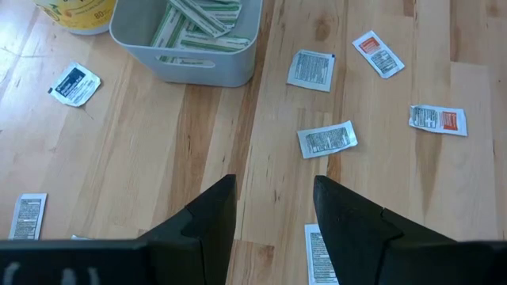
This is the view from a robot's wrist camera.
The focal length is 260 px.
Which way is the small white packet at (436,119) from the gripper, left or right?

My answer: right.

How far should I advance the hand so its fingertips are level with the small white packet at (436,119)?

Still 18.4 cm.

